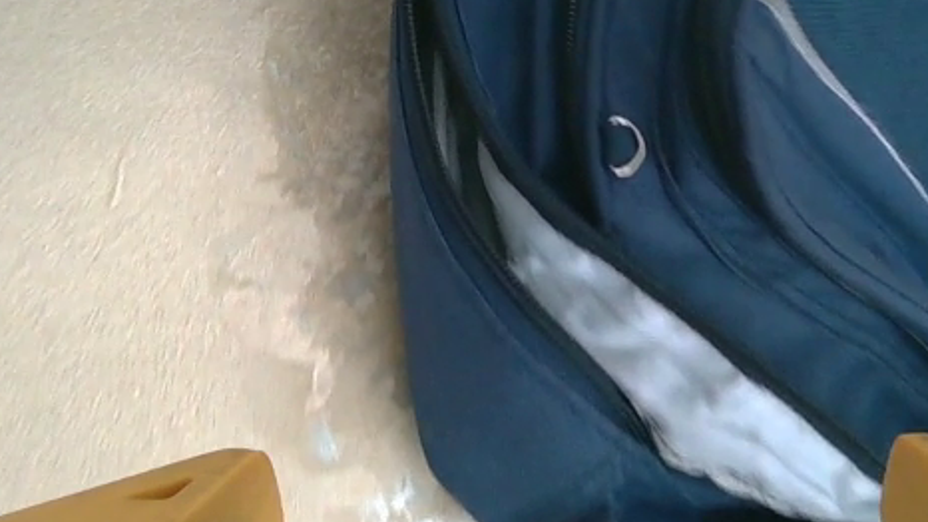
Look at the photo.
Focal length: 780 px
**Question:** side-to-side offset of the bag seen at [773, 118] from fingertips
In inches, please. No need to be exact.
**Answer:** Laterally, the bag seen at [773, 118] lies away from the gripper tips by 2 inches to the right.

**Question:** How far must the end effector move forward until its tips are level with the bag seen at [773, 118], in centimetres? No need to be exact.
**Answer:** The bag seen at [773, 118] lies ahead of the gripper tips, along the gripper axis, by 9 centimetres.

